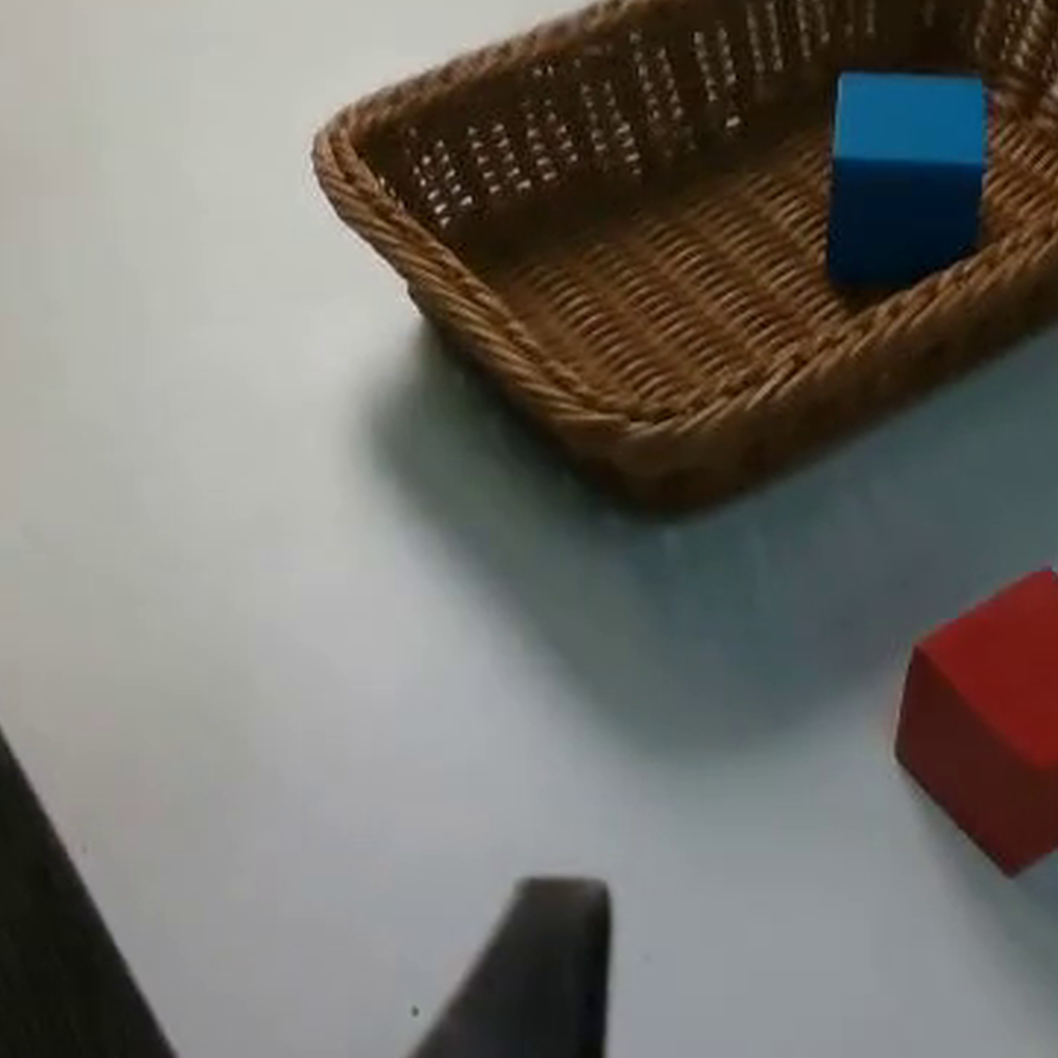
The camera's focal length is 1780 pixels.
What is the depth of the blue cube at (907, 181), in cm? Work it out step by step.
Real size ≈ 5.0 cm
Endpoints: (833, 178), (982, 186)
Size in the image = √((982 - 833)² + (186 - 178)²) = 149 px
Depth = focal length · real size / size in the image = 1780 · 5.0 / 149 = 59.7 cm
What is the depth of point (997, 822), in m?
0.469
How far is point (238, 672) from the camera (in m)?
0.522
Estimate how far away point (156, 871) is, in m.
0.476
